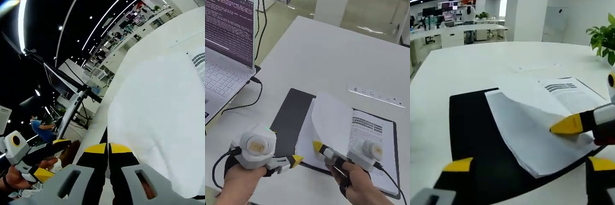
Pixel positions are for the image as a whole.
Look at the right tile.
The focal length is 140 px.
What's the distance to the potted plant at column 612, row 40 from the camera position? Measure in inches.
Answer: 26.2 inches
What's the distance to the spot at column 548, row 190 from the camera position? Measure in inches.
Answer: 7.3 inches
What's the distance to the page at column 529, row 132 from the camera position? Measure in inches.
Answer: 11.3 inches
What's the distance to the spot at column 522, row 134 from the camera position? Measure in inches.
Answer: 11.2 inches
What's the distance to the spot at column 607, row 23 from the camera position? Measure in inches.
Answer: 70.8 inches
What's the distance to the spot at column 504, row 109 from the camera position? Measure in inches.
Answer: 13.9 inches
